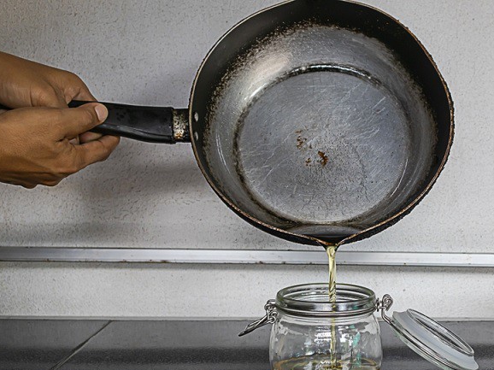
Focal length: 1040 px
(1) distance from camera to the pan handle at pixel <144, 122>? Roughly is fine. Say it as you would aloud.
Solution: Ninety-five centimetres.
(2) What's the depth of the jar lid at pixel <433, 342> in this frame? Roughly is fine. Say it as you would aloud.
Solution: Ninety-three centimetres.
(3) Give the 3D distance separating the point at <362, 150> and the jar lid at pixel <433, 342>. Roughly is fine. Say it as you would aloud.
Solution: Twenty centimetres.
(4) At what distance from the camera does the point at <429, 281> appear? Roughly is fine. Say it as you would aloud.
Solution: One hundred eighteen centimetres.
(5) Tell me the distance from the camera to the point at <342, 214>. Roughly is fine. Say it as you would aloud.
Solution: One hundred centimetres.
